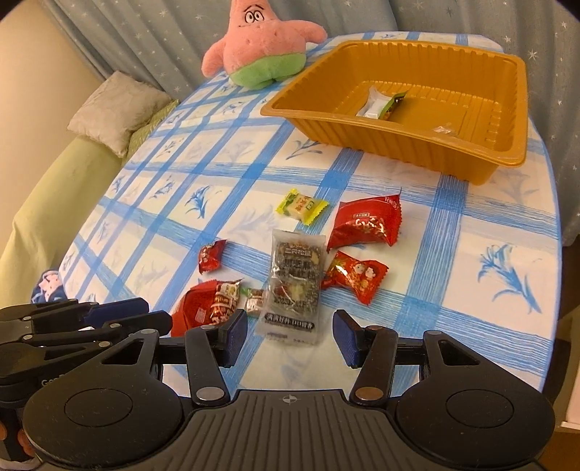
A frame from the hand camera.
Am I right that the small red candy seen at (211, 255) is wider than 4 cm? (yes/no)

no

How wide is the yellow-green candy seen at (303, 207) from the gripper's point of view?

approximately 2.5 cm

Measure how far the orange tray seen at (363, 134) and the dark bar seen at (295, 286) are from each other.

approximately 15.9 cm

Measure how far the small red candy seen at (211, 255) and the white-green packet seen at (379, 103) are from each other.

approximately 25.5 cm

